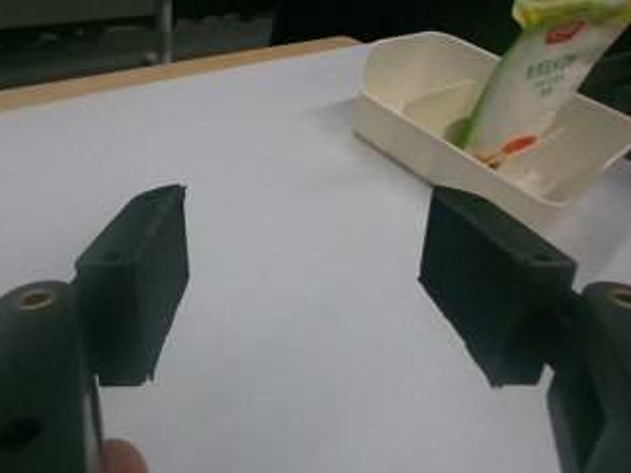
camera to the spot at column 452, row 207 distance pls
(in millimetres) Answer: 100
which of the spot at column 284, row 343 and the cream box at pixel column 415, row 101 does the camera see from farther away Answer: cream box at pixel column 415, row 101
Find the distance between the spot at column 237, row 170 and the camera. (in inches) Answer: 14.9
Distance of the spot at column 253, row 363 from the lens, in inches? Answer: 9.7
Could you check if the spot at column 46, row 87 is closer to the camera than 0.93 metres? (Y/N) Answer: Y
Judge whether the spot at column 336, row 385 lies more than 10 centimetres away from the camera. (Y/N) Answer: Y
